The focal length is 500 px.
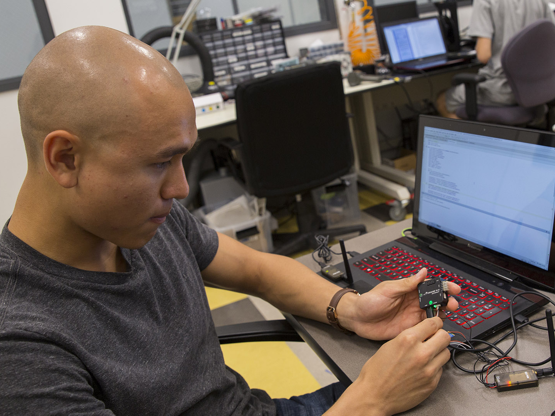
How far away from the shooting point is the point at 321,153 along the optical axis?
7.59 feet

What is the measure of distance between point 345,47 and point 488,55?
1099mm

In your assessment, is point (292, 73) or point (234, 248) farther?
point (292, 73)

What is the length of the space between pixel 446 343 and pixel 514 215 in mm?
293

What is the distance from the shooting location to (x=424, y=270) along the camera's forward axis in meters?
0.77

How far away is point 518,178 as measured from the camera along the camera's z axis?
829 mm

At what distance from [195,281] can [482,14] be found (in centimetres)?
247

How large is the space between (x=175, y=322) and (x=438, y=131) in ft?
2.03

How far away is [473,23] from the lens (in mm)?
2719

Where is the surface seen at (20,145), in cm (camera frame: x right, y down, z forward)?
(-146, -36, 288)

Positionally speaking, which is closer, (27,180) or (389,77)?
(27,180)

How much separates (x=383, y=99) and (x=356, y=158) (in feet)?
1.86

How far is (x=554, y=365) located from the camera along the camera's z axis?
0.66 m

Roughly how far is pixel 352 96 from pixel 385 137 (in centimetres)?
59

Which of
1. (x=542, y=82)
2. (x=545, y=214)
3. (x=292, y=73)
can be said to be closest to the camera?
(x=545, y=214)

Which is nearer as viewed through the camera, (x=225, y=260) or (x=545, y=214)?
(x=545, y=214)

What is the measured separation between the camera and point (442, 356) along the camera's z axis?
0.69 meters

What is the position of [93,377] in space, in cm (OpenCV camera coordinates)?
(-25, 23, 68)

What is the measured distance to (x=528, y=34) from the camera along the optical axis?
237cm

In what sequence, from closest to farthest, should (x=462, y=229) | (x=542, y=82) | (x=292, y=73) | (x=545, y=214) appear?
(x=545, y=214) < (x=462, y=229) < (x=292, y=73) < (x=542, y=82)

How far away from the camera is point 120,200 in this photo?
0.66 m

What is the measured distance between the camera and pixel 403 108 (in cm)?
392

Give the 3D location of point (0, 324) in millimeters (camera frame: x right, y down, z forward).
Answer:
(-326, 137, 595)
